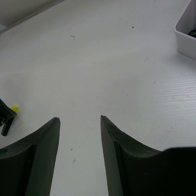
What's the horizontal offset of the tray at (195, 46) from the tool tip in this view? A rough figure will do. Right: 18 centimeters
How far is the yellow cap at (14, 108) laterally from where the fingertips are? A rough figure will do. Left: 23 centimeters
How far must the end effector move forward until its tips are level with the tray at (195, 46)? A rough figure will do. ~15 centimeters
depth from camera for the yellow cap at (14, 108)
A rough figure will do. ~53 centimeters
